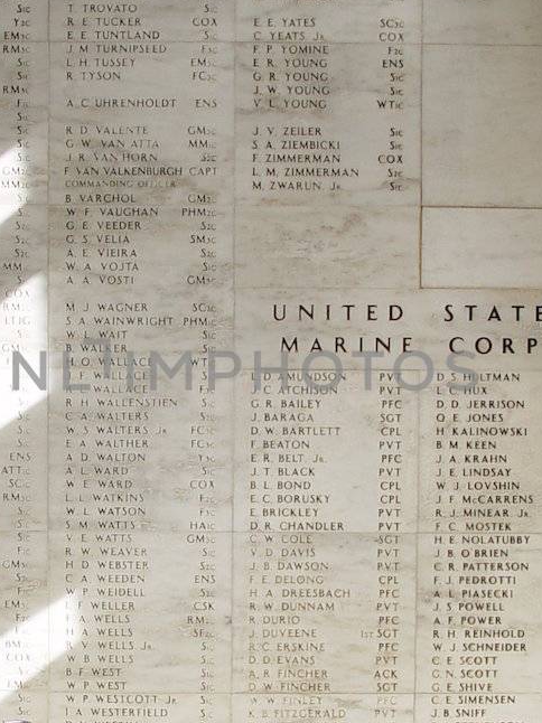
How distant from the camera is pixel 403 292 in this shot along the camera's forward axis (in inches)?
232

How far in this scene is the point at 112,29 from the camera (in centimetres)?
591

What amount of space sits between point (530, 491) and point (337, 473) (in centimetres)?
72

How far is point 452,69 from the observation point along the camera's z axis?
590cm

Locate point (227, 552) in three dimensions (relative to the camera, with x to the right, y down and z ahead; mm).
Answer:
(-163, 719, 5895)

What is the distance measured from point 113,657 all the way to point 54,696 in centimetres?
27

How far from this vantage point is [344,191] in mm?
5909

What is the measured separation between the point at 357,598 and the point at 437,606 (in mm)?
297

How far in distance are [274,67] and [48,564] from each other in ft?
6.76

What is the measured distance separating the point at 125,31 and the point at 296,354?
1378mm

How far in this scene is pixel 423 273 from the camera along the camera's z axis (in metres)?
5.90

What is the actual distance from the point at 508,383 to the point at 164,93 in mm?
1694

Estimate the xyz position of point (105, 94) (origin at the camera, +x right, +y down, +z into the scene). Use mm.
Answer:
(-625, -1010, 5910)

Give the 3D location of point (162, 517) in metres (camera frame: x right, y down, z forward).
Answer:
(-0.41, 0.59, 5.89)

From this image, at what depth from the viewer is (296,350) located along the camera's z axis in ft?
19.4

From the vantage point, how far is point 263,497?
5.89 metres

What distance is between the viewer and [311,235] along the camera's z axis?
5908 mm

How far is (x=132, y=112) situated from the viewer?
591 cm
